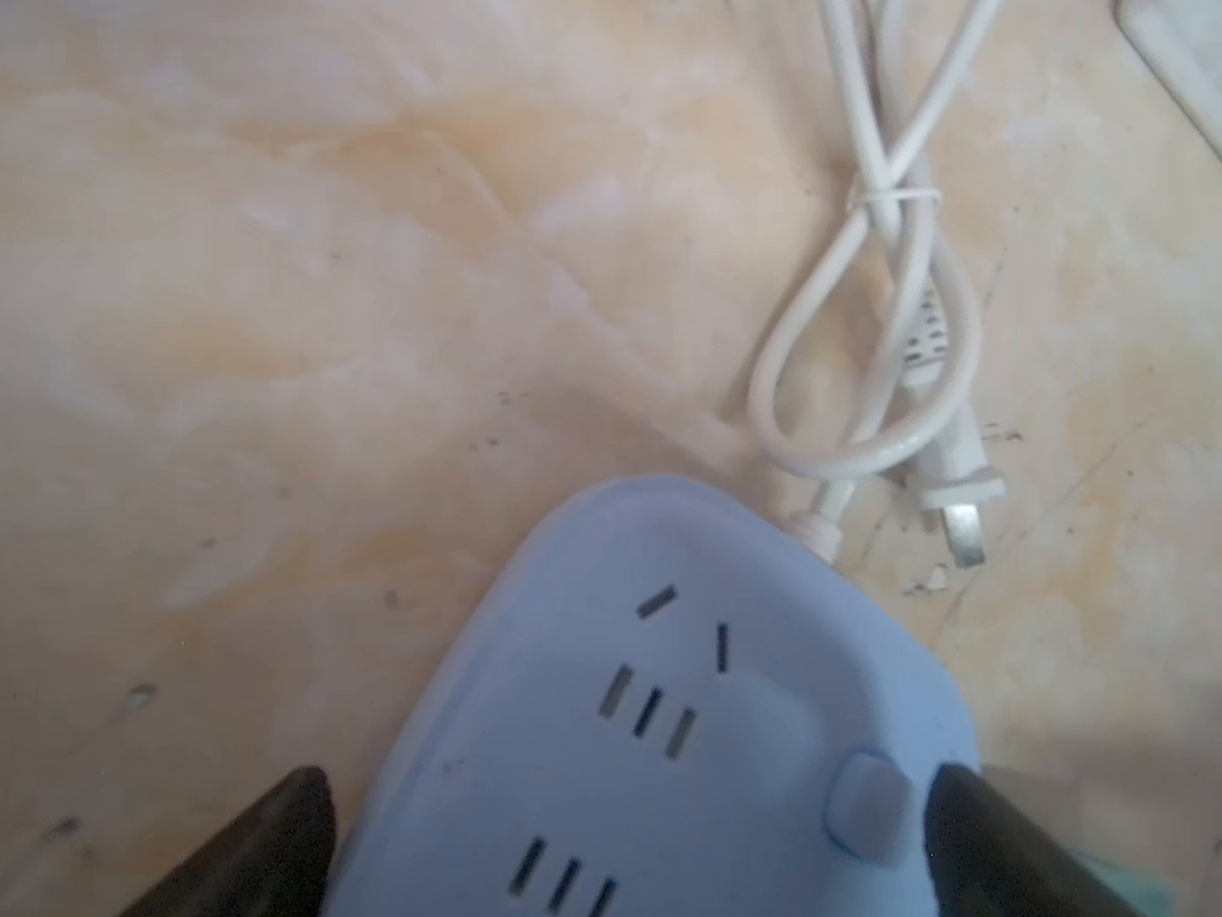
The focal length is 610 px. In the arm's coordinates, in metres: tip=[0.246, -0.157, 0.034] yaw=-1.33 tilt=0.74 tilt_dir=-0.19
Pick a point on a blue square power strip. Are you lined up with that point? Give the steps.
Blue square power strip: pixel (650, 763)
Spot straight below the gripper: (624, 800)
Gap right in the image ≈ 0.001 m
Gap up in the image ≈ 0.007 m
Image right, in the arm's axes = (cos(yaw), sin(yaw)) = (cos(-1.33), sin(-1.33)) = (0.238, -0.971)
Image up, in the arm's axes = (-sin(yaw), cos(yaw)) = (0.971, 0.238)
Move = gap right · image right + gap up · image up = 0.001 · (0.238, -0.971) + 0.007 · (0.971, 0.238) = (0.007, 0.001) m
New position = tip + move = (0.246, -0.157) + (0.007, 0.001) = (0.253, -0.156) m
Length of the move = √(0.007² + 0.001²) = 0.007 m
Lined up (within 0.02 m)? 0.007 < 0.02, so yes
